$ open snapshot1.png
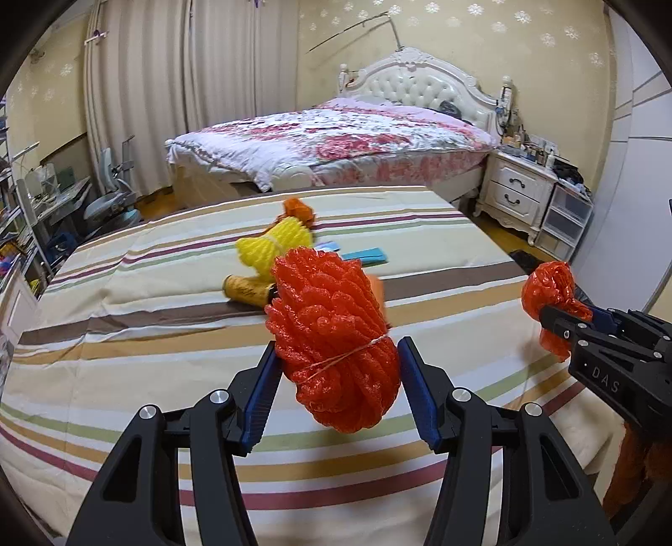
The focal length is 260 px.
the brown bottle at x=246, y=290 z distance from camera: 21.9cm
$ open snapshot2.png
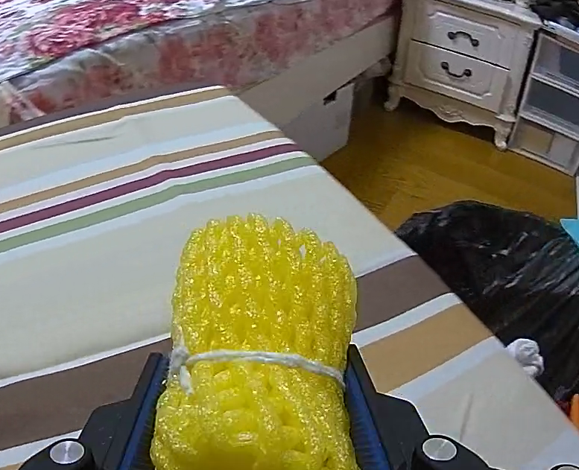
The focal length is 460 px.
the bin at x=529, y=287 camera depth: 38.1cm
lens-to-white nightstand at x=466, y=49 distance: 154.7cm
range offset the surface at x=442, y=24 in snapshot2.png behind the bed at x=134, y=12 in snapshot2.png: 88.3cm
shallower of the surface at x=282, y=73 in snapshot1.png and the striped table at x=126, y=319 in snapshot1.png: the striped table at x=126, y=319 in snapshot1.png
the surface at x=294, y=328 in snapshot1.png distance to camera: 10.2cm
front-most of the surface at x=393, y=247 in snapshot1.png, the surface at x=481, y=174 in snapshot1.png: the surface at x=393, y=247 in snapshot1.png
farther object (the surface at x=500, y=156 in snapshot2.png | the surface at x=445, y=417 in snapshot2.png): the surface at x=500, y=156 in snapshot2.png
